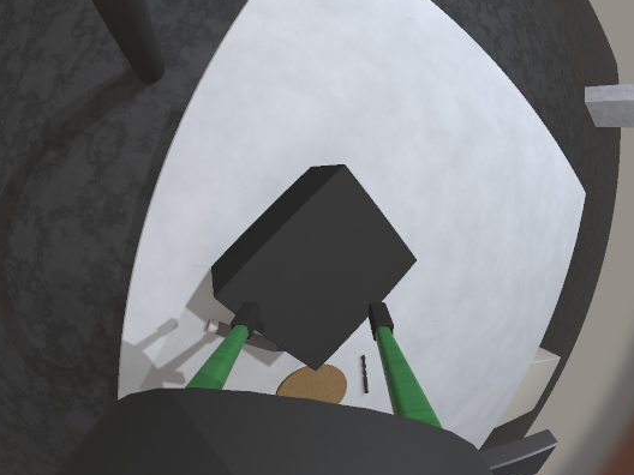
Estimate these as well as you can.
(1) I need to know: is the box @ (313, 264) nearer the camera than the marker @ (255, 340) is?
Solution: yes
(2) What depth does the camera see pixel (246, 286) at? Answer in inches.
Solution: 8.3 inches
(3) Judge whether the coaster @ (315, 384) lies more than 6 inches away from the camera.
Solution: yes
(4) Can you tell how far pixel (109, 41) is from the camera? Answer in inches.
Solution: 23.4 inches
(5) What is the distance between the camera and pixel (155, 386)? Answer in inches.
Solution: 10.8 inches
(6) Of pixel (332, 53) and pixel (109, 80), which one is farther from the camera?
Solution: pixel (109, 80)
